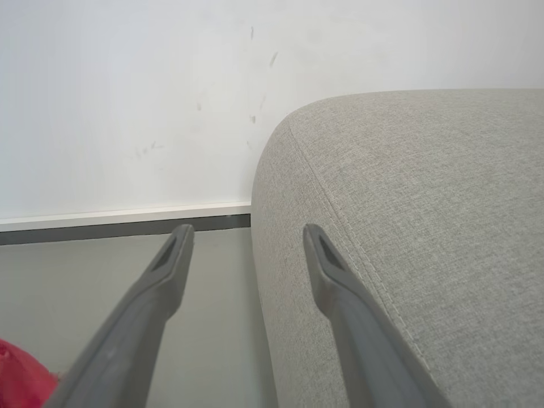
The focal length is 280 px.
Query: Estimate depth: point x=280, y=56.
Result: It's 43.4 centimeters away.
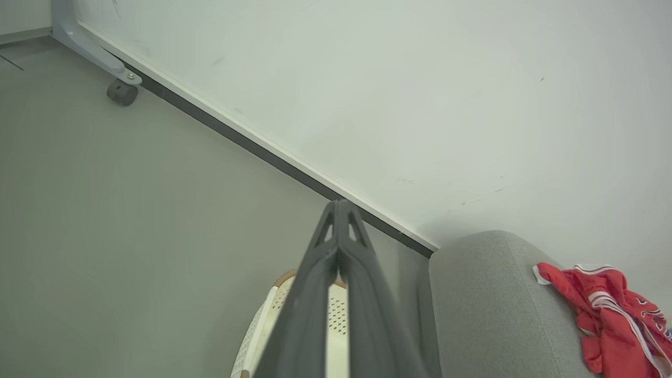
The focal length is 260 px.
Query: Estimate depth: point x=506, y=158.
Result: It's 64.5 centimeters away.
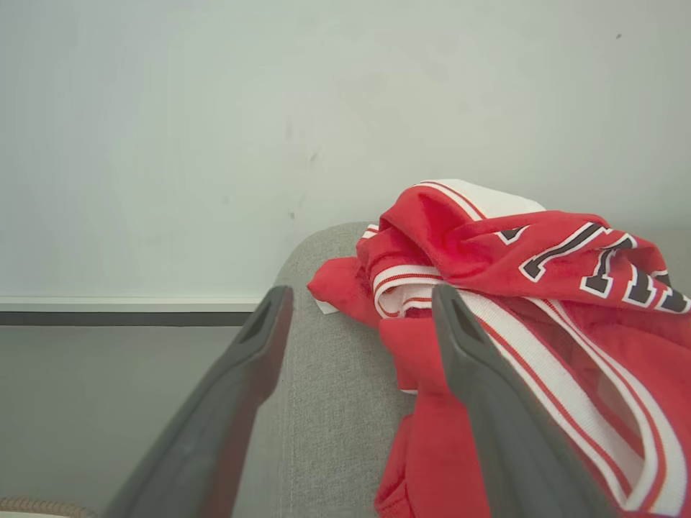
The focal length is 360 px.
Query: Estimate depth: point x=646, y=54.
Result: It's 41.6 centimeters away.
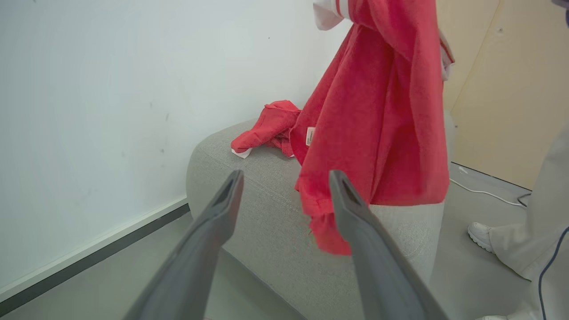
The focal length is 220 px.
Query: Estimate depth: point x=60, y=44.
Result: It's 35.4 centimeters away.
